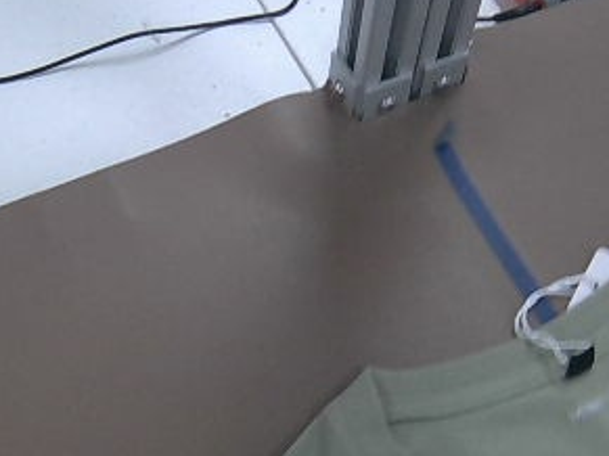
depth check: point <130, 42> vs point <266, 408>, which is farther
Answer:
point <130, 42>
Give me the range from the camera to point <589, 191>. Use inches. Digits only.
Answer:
19.7
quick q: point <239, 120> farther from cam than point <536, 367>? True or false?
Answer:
true
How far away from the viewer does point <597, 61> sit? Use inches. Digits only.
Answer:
21.6
